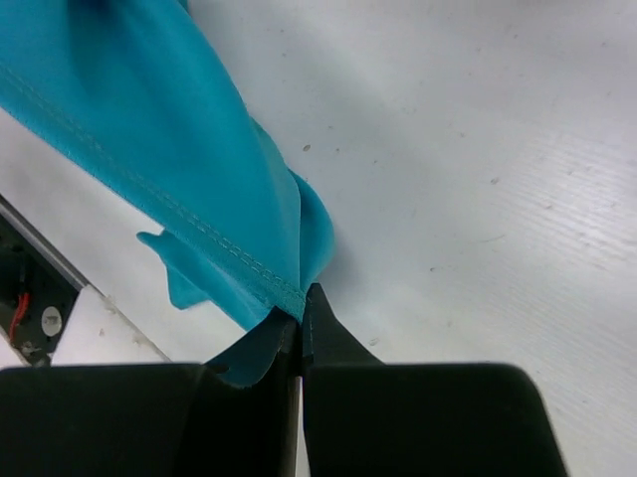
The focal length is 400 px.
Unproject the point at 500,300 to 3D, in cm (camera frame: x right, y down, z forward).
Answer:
(10.3, 3.4, 22.4)

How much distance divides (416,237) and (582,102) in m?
0.116

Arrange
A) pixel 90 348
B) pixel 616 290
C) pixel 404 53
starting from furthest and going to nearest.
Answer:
pixel 90 348, pixel 404 53, pixel 616 290

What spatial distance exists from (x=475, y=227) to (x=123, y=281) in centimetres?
30.2

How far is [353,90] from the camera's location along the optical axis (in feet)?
0.894

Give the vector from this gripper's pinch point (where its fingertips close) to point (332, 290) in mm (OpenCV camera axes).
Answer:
(14, 14, 120)

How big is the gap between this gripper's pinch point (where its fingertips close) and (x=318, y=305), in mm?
34

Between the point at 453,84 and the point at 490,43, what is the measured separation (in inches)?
1.23

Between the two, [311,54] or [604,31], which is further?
[311,54]

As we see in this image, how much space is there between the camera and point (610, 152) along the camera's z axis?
0.207 m

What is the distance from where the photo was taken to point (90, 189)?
1.272 feet

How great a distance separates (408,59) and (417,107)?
0.114ft

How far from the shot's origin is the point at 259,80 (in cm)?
30.8

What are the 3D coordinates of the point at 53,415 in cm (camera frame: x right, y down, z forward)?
(-2.1, 1.4, 3.1)

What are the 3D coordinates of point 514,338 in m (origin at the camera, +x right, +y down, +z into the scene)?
(0.109, 0.055, 0.220)

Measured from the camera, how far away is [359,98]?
0.270 metres

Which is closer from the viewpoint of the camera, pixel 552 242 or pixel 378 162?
pixel 552 242

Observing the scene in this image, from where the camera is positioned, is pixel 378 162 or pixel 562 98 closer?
pixel 562 98

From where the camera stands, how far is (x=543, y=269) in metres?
0.216

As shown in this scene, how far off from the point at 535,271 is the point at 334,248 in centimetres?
12.2

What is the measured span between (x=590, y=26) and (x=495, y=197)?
0.344 feet

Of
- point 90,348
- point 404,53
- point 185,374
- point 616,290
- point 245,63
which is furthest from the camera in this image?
point 90,348

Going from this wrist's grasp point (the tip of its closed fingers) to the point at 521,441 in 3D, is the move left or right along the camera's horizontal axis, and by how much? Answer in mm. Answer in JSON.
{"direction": "right", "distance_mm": 20}

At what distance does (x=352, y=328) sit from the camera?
26.1cm

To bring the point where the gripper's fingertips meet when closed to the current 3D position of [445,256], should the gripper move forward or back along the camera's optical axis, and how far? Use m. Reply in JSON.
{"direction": "forward", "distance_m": 0.090}

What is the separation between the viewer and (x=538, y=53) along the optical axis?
224mm

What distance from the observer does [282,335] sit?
0.093m
